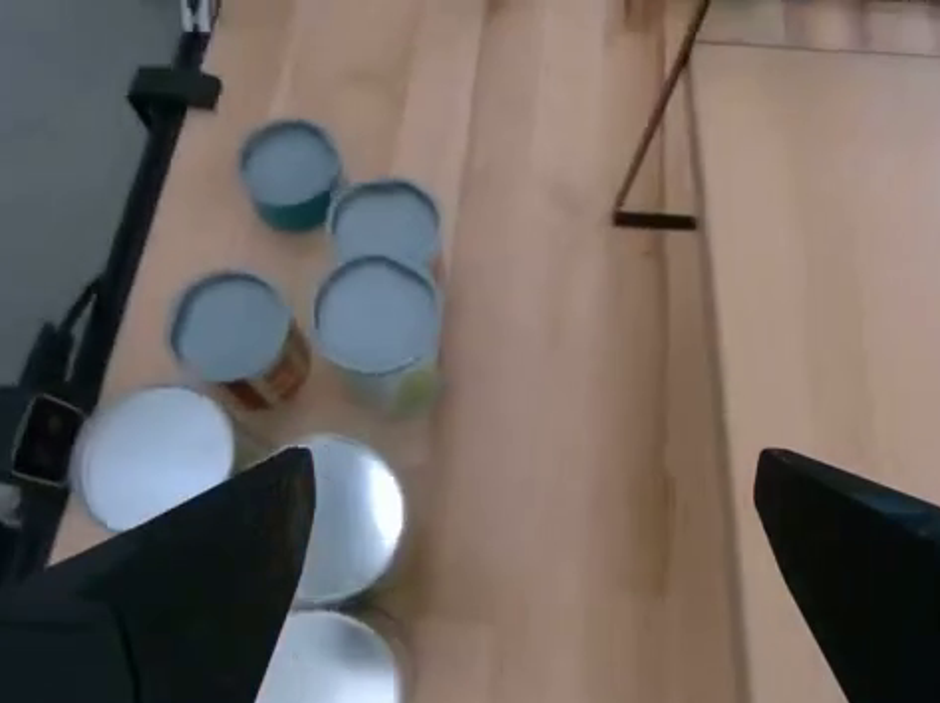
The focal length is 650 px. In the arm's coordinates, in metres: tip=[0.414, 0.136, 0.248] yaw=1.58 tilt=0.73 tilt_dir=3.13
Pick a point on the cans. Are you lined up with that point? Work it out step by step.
Cans: pixel (340, 316)
Spot straight below the gripper: (498, 570)
Offset right in the image ≈ -0.079 m
Offset up in the image ≈ 0.113 m
Image right, in the arm's axes = (cos(yaw), sin(yaw)) = (cos(1.58), sin(1.58)) = (-0.009, 1.000)
Image up, in the arm's axes = (-sin(yaw), cos(yaw)) = (-1.000, -0.009)
Move = offset right × image right + offset up × image up = -0.079 × (-0.009, 1.000) + 0.113 × (-1.000, -0.009) = (-0.112, -0.080) m
New position = tip + move = (0.414, 0.136) + (-0.112, -0.080) = (0.302, 0.056) m
Length of the move = √((-0.112)² + (-0.080)²) = 0.138 m
Lined up (within 0.02 m)? 0.138 ≥ 0.02, so no
